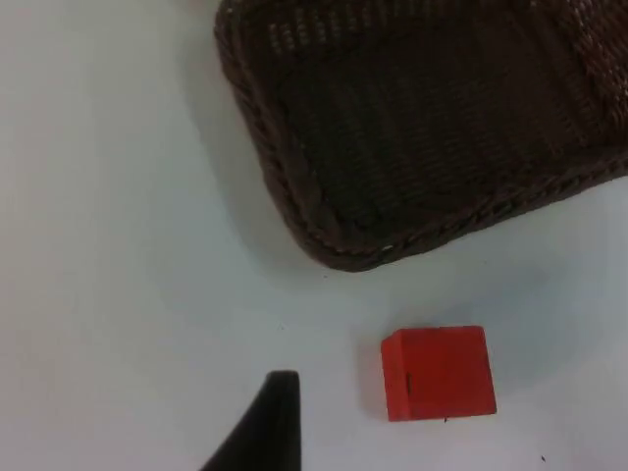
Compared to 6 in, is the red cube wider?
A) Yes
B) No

B

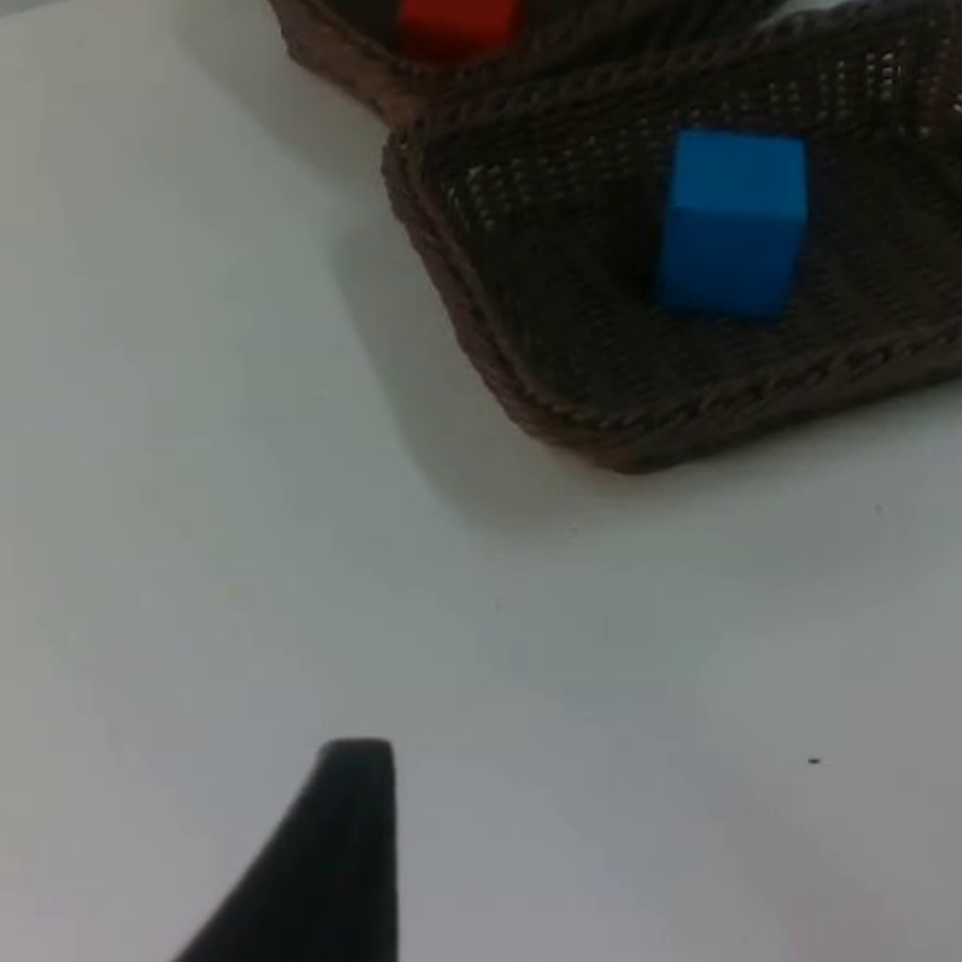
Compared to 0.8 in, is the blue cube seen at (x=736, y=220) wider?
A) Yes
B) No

A

